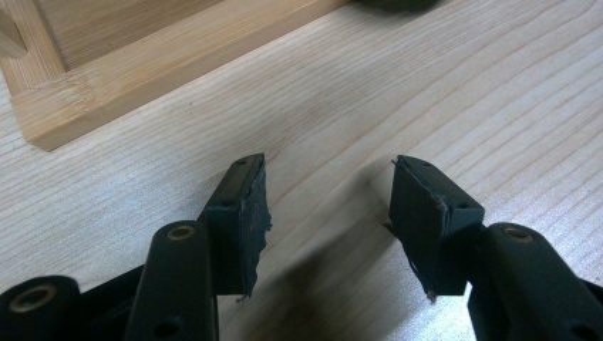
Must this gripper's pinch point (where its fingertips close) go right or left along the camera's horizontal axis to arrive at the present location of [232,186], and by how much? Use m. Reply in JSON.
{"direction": "left", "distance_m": 0.027}

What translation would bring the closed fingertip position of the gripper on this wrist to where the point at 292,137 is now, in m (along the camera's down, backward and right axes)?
(-0.020, -0.006, -0.013)

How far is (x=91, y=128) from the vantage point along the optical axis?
11.7 cm

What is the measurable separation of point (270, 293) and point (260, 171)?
4.2 centimetres

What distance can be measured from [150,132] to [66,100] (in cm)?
3.0

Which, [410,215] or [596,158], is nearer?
[410,215]

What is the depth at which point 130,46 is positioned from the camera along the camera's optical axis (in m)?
0.118

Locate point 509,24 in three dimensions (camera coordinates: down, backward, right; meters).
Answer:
(-0.066, -0.137, 0.093)

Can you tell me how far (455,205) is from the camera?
67mm

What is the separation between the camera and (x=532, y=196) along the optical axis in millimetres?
112

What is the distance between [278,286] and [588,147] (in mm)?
129

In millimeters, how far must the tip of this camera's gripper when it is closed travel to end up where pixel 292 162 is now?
17

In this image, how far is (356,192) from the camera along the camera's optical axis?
113mm

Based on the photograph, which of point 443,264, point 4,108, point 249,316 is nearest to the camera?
point 443,264

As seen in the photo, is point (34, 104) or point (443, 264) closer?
point (443, 264)

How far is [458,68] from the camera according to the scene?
0.425 ft

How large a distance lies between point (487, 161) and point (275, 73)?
0.296 ft

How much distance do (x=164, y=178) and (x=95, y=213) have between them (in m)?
0.026

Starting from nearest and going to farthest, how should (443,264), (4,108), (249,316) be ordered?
(443,264)
(249,316)
(4,108)

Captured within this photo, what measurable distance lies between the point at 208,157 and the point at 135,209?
0.031 metres

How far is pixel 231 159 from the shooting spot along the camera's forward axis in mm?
116

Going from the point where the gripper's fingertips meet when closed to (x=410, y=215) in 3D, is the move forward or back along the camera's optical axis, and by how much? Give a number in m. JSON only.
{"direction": "back", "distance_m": 0.031}

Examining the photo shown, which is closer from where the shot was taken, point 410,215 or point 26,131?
point 410,215

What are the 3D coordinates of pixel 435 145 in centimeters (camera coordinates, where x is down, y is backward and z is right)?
(-1.0, -11.9, 5.2)

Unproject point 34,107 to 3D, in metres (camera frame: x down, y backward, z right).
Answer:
(-0.023, -0.110, -0.096)

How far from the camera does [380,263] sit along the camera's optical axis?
10.5 cm

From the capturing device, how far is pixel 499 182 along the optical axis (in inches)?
4.49
